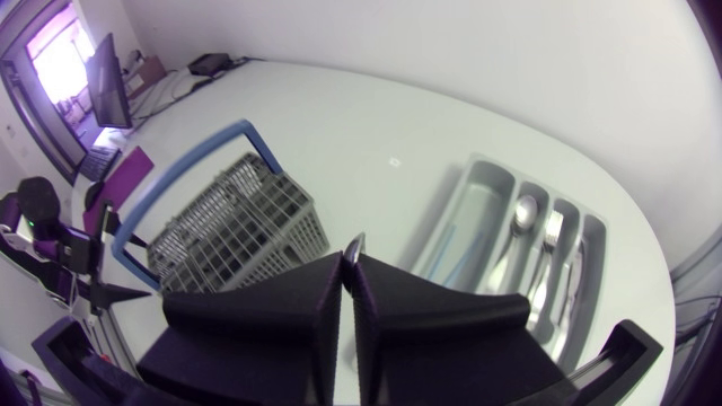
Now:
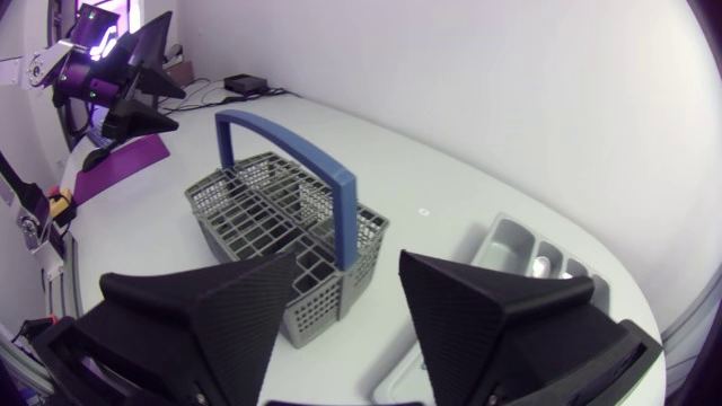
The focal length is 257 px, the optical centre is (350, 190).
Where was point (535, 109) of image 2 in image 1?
[504, 29]
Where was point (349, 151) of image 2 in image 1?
[315, 110]
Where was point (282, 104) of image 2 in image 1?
[247, 75]
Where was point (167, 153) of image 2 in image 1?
[152, 165]
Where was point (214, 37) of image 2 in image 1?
[169, 28]
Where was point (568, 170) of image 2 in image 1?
[553, 91]
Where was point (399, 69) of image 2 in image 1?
[349, 11]
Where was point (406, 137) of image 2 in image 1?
[375, 76]
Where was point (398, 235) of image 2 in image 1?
[370, 194]
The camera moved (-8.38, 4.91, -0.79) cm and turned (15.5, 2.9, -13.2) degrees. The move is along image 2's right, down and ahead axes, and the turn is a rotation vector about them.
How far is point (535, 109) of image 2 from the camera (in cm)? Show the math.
Same point in image 1: (504, 29)
Lens distortion: too large to triangulate
Depth: about 45.8 cm
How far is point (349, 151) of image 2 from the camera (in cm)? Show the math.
Same point in image 1: (315, 110)
Lens distortion: small
Corrected for the turn = (315, 110) rotated by (-15.5, -2.9, 13.2) degrees = (314, 174)
Parallax in x = 314 - 349 = -35 px
Pixels from centre = 314 - 350 = -36 px
Depth = (focal length * move right - pixels from centre * move ahead) / parallax = (257 * (-8.38) - (-36) * (-0.79)) / (-35) = (-2153.66 - 28.44) / (-35) = -2182.1 / (-35) = 62.3 cm
